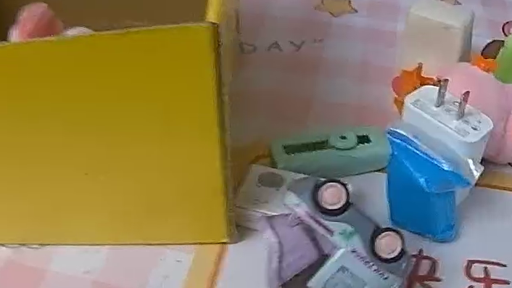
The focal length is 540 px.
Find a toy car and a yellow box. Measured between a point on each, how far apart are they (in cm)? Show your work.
Toy car: pixel (349, 250), depth: about 21.5 cm
Yellow box: pixel (16, 141), depth: about 20.5 cm
Gap across the image: about 14.6 cm
Depth gap = 21.5 - 20.5 = 1.0 cm
Distance = sqrt(gap across the image^2 + depth gap^2) = sqrt(14.6^2 + 1.0^2) = 14.6 cm
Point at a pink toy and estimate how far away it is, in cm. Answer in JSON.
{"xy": [38, 22], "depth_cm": 24.2}
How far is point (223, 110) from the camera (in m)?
0.208
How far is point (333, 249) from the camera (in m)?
0.218
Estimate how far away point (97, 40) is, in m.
0.177
